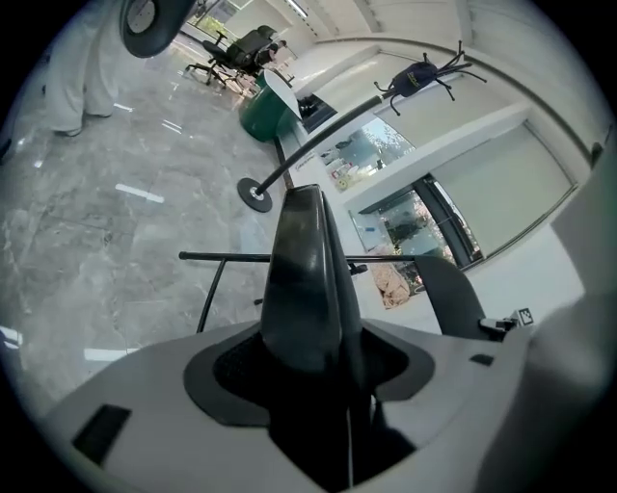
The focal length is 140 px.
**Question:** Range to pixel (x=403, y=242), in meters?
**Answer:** 1.047 m.

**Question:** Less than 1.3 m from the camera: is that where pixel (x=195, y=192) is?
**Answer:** Yes.

